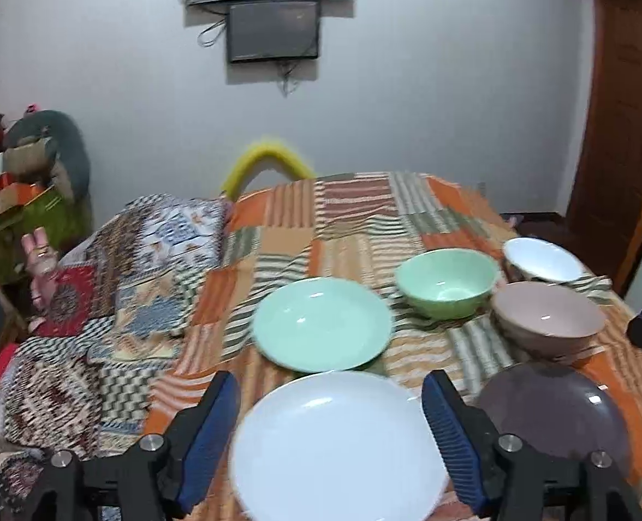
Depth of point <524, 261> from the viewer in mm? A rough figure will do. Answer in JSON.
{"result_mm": 506}
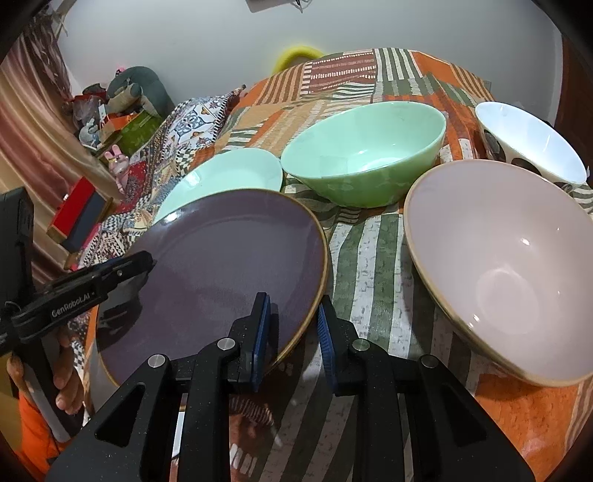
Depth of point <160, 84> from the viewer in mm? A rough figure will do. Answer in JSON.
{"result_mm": 1035}
